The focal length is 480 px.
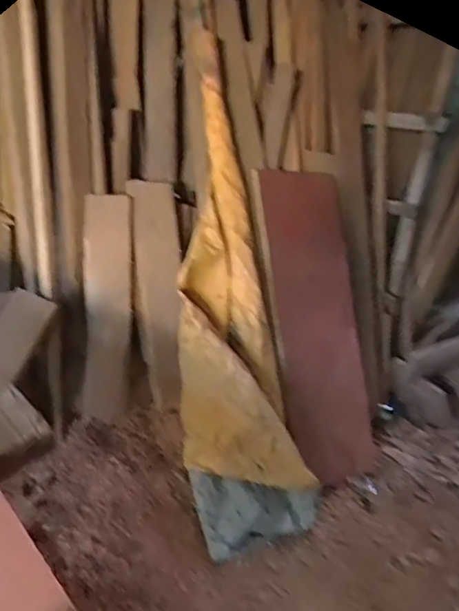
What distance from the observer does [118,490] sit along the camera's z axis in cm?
158.4

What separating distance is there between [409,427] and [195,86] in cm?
168.4

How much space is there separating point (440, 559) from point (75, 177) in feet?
5.978

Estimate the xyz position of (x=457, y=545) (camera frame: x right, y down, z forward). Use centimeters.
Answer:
(79.6, 84.0, 167.4)

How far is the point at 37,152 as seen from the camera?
160.6 cm

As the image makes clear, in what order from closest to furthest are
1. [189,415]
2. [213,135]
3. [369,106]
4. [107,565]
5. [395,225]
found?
[107,565], [189,415], [213,135], [395,225], [369,106]

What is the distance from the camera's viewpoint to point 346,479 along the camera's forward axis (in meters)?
1.813

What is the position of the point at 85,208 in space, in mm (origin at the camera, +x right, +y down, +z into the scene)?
(-518, -349, 1731)

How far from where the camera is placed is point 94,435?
165.1 cm

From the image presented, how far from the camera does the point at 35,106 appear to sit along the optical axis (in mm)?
1563

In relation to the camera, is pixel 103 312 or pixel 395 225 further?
pixel 395 225

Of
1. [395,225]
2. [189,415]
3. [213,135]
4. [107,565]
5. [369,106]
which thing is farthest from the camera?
[369,106]

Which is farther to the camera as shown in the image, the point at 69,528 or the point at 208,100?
the point at 208,100

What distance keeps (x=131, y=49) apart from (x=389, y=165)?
4.700 feet

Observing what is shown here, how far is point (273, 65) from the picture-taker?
6.804 ft

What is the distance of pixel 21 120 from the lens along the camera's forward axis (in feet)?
5.166

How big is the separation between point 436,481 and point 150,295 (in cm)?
134.6

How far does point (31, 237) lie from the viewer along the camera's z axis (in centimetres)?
164.2

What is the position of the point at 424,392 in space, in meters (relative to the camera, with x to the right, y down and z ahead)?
(0.896, 0.401, 2.212)

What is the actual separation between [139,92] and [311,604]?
1.908m

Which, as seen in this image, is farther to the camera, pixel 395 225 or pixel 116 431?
pixel 395 225

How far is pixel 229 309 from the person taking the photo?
67.54 inches

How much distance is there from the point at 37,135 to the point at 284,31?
118.9 cm
